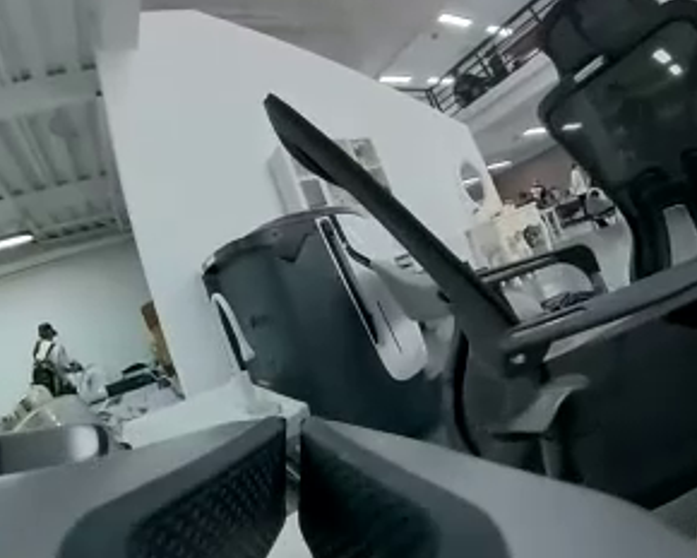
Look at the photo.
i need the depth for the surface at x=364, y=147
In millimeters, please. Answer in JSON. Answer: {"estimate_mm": 3147}
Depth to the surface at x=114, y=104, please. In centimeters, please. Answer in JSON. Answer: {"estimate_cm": 150.7}
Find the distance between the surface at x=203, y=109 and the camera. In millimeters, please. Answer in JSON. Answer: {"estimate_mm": 2397}
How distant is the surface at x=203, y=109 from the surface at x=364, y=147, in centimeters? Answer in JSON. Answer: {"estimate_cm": 143.3}
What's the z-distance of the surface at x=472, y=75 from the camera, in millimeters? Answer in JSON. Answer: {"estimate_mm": 5905}
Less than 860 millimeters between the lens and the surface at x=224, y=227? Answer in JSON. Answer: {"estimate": false}
